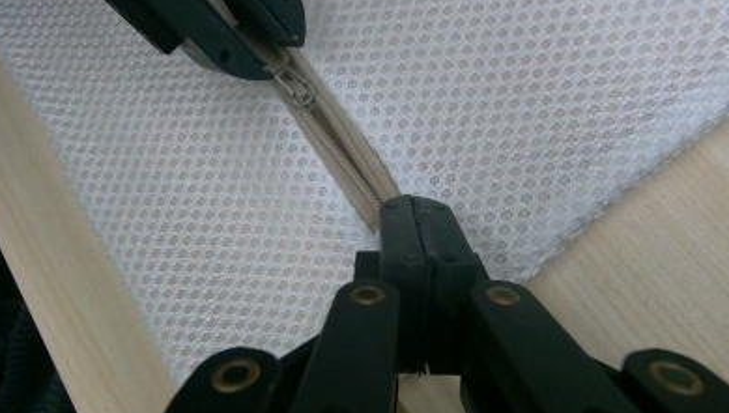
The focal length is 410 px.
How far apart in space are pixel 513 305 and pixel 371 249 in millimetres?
44

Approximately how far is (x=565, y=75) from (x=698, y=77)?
0.033m

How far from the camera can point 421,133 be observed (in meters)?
0.116

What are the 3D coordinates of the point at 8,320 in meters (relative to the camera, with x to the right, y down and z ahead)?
(-0.145, 0.047, 0.170)

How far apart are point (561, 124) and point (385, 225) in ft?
0.203

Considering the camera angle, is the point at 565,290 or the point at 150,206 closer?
the point at 565,290

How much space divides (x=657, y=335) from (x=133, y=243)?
0.497ft

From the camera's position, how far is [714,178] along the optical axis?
10.2cm

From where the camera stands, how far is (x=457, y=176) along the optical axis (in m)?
0.112

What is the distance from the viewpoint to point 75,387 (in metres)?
0.128

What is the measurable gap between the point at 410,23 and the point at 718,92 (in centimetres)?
8.4

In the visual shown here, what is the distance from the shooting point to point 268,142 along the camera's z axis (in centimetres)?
12.5

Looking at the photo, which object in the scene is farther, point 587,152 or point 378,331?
point 587,152

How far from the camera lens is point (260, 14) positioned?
3.83 inches

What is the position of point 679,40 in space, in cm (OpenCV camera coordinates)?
(8.5, -4.5, 10.6)

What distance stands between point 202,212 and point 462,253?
8.7cm

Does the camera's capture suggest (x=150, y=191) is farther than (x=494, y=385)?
Yes

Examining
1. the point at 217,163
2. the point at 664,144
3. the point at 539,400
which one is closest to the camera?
the point at 539,400

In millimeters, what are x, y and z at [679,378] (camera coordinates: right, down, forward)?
(41, 22, 51)

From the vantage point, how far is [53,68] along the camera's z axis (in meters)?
0.146

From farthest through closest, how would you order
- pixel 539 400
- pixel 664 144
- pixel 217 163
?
pixel 217 163 > pixel 664 144 > pixel 539 400

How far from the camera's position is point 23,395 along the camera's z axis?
6.08 inches

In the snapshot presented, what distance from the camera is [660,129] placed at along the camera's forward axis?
4.04 inches
